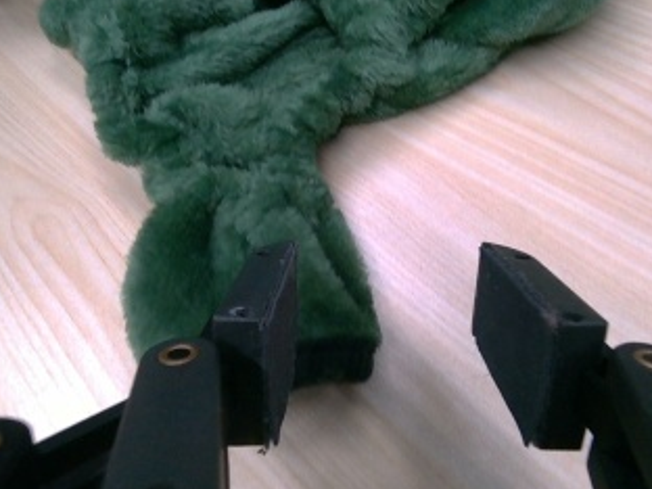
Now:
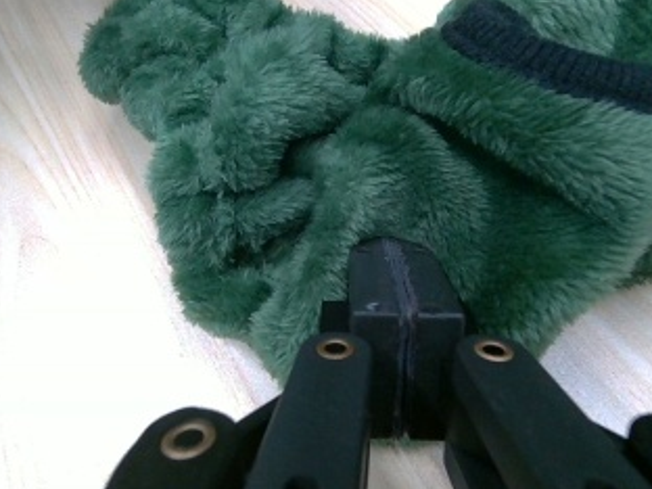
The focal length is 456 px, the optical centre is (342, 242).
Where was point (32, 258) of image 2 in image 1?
out of view
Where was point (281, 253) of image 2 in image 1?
[155, 102]
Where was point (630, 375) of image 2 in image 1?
[395, 143]
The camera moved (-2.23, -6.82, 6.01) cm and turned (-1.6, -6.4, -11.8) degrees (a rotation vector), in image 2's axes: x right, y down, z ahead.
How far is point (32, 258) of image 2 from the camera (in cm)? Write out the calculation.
In image 1: out of view, so can't triangulate
Depth ≈ 13.5 cm
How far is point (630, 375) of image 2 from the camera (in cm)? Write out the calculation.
In image 1: (395, 143)
Lens distortion: small
Without the rotation = (395, 143) rotated by (1.6, 6.4, 11.8) degrees = (469, 146)
Disparity in y = 146 - 375 = -229 px
Pixels from centre = 146 - 242 = -96 px
Depth = (focal length · move down - pixels from centre · move ahead) / disparity = (456 · (-6.82) - (-96) · 6.01) / (-229) = (-3109.92 - (-576.96)) / (-229) = -2532.96 / (-229) = 11.1 cm
